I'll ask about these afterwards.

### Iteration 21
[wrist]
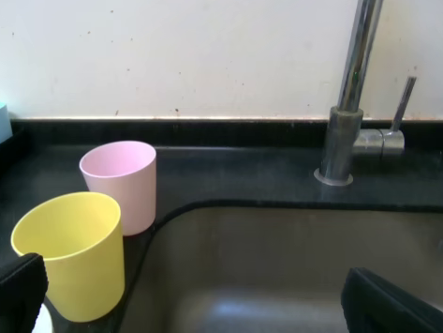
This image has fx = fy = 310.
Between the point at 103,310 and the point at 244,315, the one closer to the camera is the point at 103,310.
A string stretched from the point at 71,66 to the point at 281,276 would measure 43 centimetres.
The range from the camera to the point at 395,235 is 39 centimetres.

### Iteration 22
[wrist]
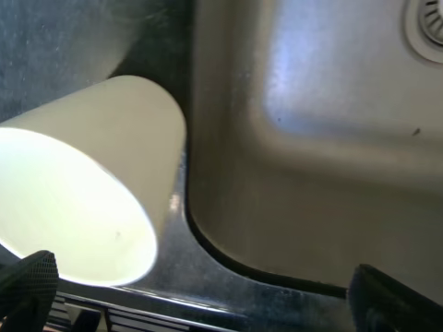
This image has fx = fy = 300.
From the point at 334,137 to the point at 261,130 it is 5 centimetres.
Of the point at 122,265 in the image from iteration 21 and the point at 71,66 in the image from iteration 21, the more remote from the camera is the point at 71,66 in the image from iteration 21.
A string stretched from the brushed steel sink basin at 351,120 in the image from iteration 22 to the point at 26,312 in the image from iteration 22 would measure 19 centimetres.
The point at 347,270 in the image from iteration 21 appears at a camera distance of 41 centimetres.
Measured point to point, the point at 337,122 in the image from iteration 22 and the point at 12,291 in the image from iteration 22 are 18 centimetres apart.
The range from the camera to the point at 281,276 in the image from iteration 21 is 41 centimetres.
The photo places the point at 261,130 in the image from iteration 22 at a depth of 20 centimetres.
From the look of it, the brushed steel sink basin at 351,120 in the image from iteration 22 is 19 centimetres from the camera.
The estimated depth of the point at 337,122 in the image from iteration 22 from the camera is 19 centimetres.
